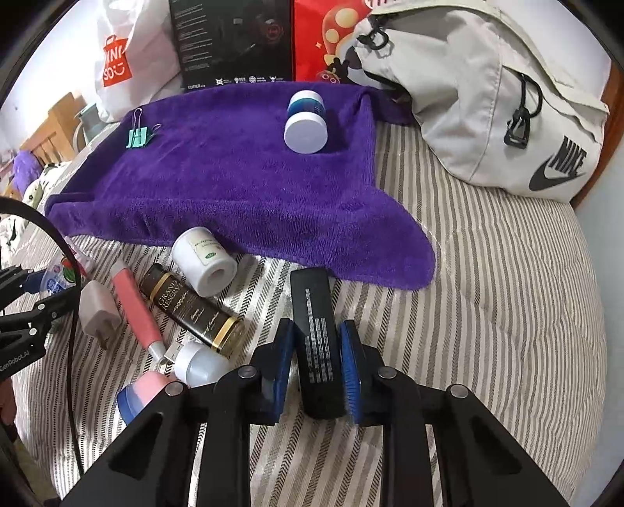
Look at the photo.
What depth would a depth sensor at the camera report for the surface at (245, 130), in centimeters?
Around 21.4cm.

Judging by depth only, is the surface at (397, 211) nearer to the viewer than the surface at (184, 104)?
Yes.

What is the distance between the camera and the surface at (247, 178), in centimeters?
Around 17.6cm.

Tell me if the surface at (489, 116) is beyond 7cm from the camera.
Yes.

